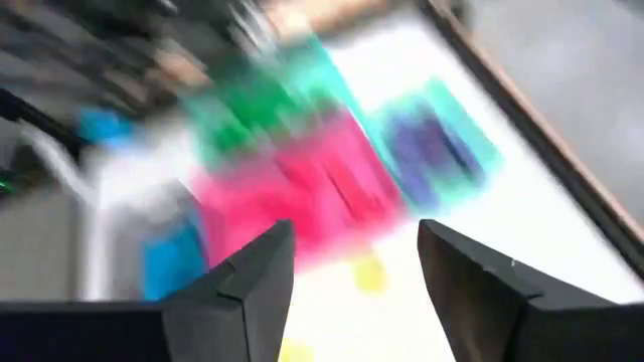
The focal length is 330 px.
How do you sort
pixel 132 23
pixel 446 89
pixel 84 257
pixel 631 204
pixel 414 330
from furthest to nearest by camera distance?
pixel 631 204 → pixel 84 257 → pixel 446 89 → pixel 414 330 → pixel 132 23

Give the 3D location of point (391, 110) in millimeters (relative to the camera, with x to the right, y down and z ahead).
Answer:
(111, -108, 501)

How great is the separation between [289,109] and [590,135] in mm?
1220

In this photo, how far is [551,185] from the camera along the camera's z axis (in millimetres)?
420

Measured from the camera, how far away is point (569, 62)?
4.412 feet

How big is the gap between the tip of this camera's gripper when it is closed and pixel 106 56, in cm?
29.6

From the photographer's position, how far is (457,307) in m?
0.080

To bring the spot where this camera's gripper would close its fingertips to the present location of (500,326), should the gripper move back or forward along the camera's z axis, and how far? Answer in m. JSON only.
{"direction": "back", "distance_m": 0.045}

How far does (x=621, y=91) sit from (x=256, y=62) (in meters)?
1.408

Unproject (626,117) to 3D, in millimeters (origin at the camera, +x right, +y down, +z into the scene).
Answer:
(1125, -233, 1189)

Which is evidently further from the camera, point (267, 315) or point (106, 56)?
point (106, 56)

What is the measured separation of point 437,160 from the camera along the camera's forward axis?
45.4cm

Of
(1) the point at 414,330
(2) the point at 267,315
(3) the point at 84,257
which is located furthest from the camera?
(3) the point at 84,257

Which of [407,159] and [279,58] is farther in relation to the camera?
[279,58]

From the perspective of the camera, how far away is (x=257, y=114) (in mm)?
582

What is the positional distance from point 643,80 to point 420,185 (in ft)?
4.567

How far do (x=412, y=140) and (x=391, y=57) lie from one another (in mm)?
198

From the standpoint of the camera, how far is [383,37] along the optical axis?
625 mm

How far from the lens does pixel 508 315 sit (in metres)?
0.062

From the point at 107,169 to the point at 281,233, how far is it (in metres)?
0.692

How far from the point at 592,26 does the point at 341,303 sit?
170.7 centimetres

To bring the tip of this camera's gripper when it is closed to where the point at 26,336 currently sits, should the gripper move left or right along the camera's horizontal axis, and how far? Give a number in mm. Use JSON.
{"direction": "left", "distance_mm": 42}

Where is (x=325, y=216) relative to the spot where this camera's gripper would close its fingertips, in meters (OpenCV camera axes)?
(-0.002, 0.034, 0.369)

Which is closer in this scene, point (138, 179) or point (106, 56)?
point (106, 56)

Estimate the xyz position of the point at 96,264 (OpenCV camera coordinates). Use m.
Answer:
(-0.378, 0.143, 0.550)

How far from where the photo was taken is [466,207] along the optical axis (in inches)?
17.19

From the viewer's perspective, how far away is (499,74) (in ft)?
1.672
